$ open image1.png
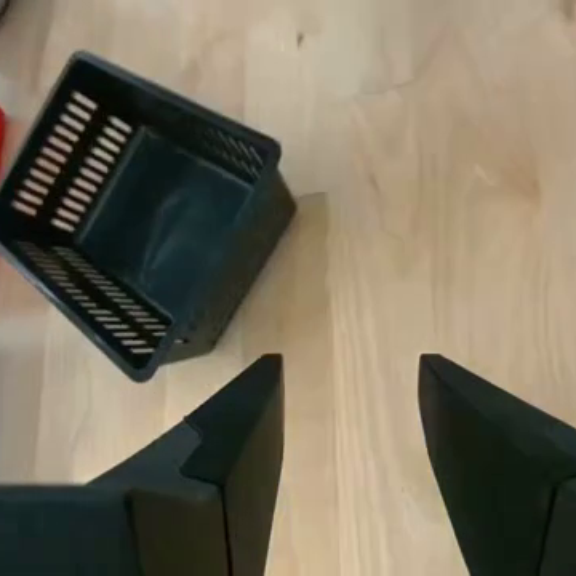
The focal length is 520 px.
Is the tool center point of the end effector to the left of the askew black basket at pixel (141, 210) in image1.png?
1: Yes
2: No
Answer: 2
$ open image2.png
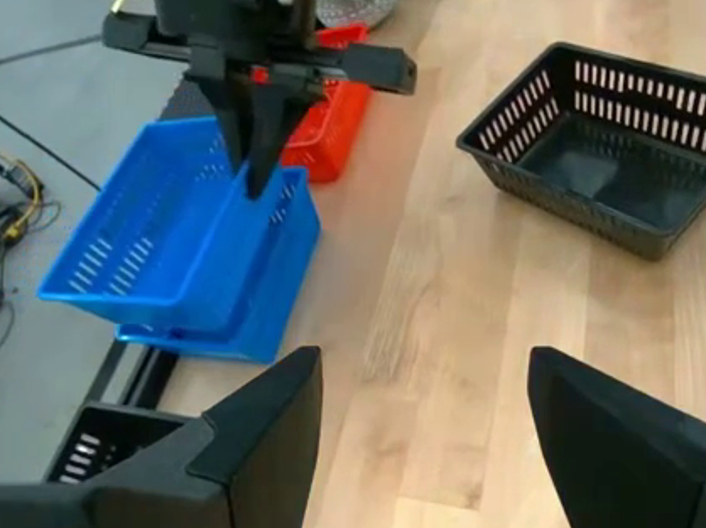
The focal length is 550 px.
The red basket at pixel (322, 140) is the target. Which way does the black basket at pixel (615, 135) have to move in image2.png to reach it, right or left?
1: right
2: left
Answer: 2
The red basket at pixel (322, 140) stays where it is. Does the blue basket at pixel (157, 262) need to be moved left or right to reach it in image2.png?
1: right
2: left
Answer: 1
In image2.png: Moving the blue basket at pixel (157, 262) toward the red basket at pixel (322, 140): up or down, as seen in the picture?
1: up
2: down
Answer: 1
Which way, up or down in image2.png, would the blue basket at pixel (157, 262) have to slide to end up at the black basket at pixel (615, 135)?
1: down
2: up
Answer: 2
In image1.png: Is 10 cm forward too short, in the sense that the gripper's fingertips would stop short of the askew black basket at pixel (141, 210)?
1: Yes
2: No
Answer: 1
